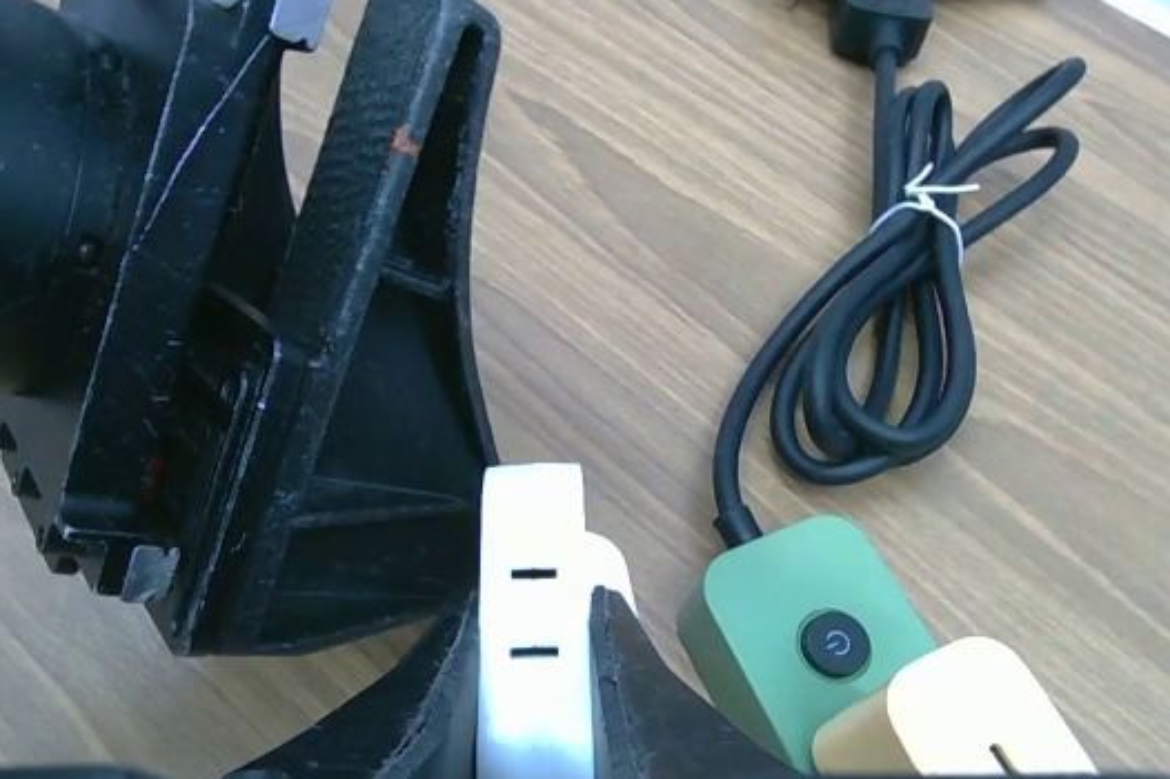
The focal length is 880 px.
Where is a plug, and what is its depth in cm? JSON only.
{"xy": [881, 14], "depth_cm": 31.8}
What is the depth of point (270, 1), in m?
0.109
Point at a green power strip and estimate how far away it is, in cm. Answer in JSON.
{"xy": [797, 626], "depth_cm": 20.5}
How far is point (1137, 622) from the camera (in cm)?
24.3
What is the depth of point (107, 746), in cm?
20.8
